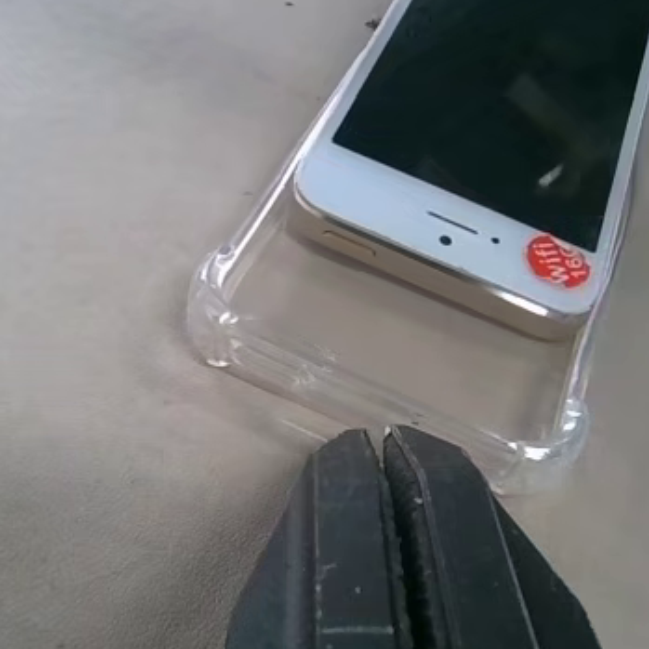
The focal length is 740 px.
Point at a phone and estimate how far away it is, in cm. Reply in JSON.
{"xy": [467, 164], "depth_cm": 13.1}
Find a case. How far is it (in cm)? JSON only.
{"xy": [335, 335], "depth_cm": 11.8}
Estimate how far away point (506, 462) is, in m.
0.126
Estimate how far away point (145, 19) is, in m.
0.151
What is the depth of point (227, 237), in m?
0.121
